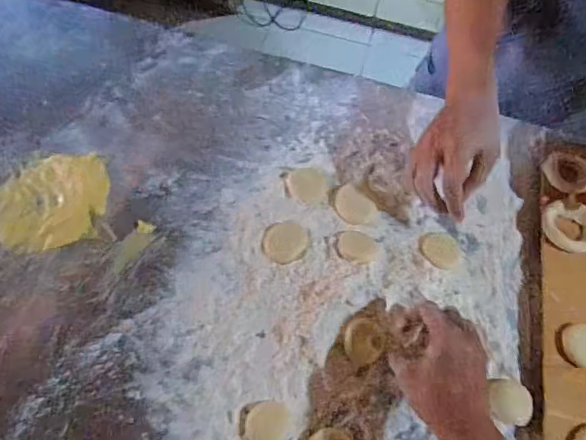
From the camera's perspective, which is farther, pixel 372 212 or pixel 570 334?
pixel 372 212

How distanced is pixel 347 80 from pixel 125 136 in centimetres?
31.3

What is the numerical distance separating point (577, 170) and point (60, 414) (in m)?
0.64

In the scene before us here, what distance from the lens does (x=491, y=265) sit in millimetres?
577

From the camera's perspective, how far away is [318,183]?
0.62 meters

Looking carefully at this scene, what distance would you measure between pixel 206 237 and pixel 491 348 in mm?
342

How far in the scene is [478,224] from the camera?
23.70 inches

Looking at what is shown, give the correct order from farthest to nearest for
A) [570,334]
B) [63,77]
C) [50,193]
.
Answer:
[63,77], [50,193], [570,334]

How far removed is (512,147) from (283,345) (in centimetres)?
40.7

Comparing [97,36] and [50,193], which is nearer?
[50,193]

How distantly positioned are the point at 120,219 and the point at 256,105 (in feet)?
0.76

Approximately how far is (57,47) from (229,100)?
0.25 m

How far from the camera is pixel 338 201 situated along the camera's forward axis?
0.61 meters

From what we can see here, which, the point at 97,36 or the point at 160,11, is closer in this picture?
the point at 97,36

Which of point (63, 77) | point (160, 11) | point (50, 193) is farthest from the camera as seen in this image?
point (160, 11)

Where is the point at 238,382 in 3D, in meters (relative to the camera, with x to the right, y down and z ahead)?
(-0.055, 0.166, 0.511)

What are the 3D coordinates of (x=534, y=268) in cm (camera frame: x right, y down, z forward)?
(28.3, 5.7, 56.3)

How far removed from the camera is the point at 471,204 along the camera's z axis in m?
0.61

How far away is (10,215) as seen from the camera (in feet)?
1.92

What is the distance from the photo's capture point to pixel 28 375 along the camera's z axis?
506 millimetres

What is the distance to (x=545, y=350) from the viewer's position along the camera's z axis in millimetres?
513

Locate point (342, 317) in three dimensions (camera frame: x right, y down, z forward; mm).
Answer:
(51, 101, 511)

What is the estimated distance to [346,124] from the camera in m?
0.67
